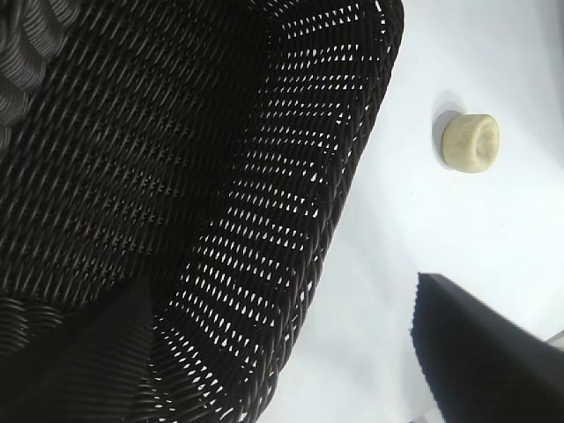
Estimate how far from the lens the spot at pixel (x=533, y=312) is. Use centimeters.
64.6
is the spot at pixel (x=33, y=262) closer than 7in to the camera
no
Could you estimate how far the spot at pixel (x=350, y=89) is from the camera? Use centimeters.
28.8
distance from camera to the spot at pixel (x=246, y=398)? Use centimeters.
23.9
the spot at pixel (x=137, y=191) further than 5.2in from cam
yes
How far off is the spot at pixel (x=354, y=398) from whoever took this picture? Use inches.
17.9
